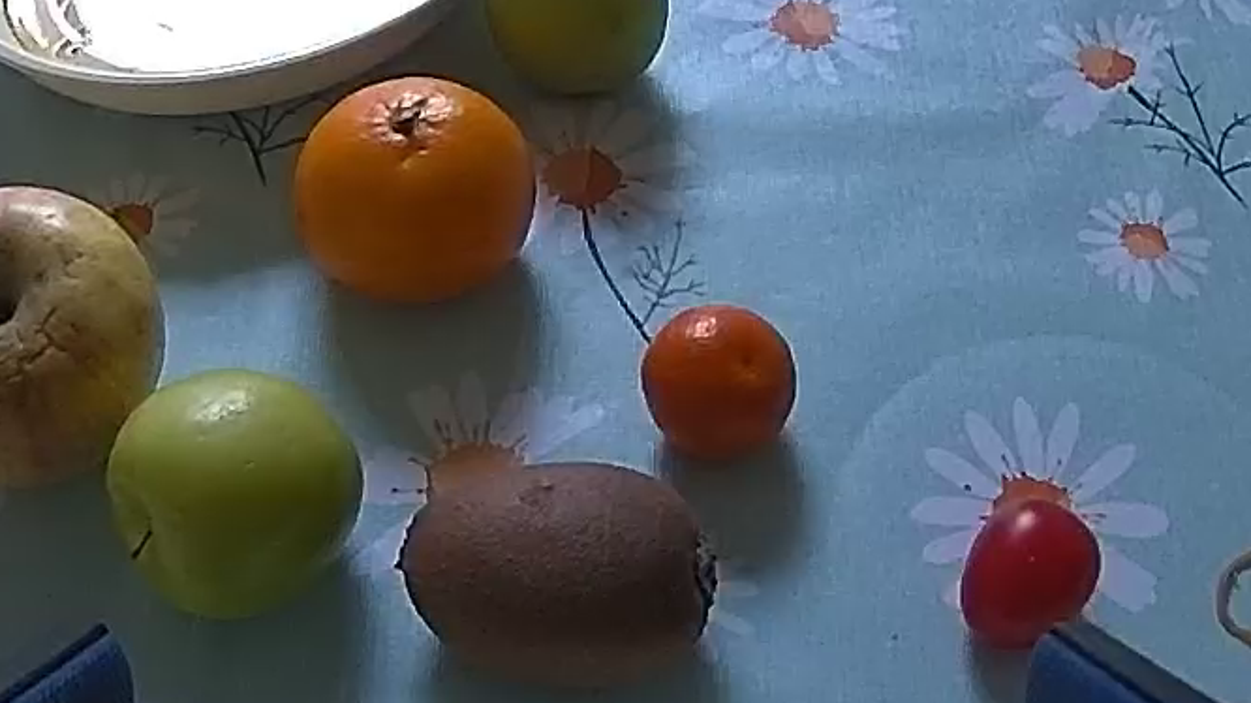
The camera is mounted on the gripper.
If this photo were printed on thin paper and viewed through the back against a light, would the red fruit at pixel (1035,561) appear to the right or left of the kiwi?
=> left
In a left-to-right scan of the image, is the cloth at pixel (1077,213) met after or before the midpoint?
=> after
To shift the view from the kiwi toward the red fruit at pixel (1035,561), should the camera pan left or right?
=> right
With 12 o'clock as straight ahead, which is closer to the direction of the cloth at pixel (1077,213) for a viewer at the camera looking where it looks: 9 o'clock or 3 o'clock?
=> 3 o'clock
